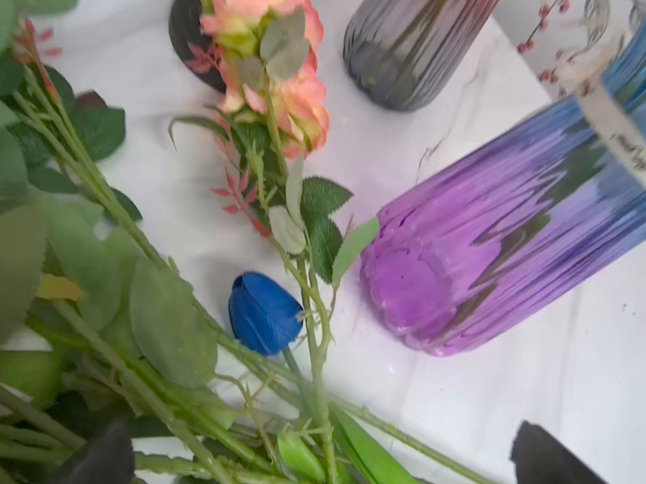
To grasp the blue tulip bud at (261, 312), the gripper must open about 4.1 centimetres.
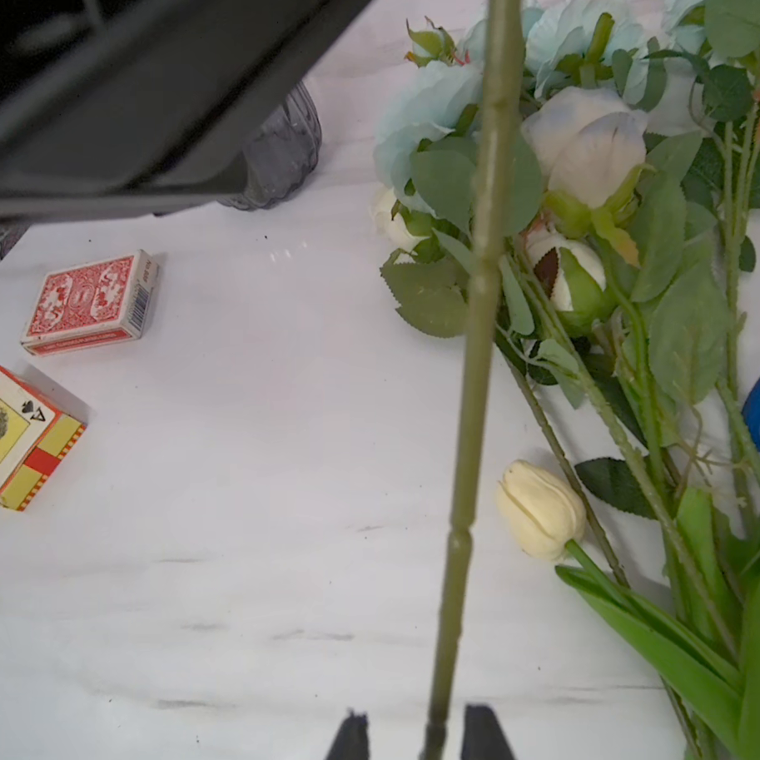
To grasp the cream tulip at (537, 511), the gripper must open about 4.1 centimetres.
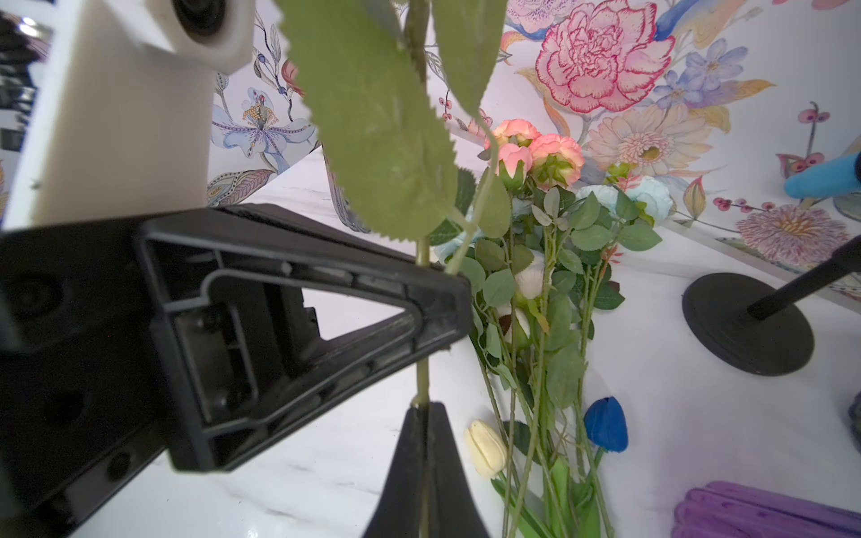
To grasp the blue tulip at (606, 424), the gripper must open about 3.5 centimetres.
